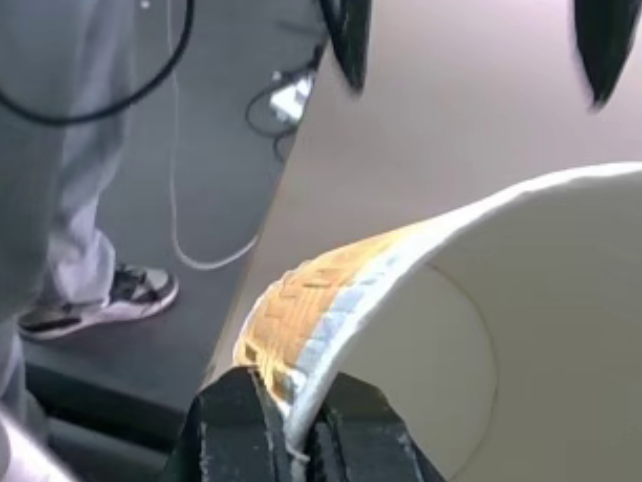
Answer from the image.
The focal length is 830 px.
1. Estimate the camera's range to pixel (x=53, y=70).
68.5cm.
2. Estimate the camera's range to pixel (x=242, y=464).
6.9cm.
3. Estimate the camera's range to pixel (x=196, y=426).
7.4cm.
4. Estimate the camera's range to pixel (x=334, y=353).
8.1cm.
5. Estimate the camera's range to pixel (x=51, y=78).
69.1cm.
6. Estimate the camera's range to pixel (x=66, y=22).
66.0cm.
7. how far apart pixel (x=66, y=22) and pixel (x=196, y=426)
64.8cm.
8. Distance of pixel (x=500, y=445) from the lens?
16.4cm.
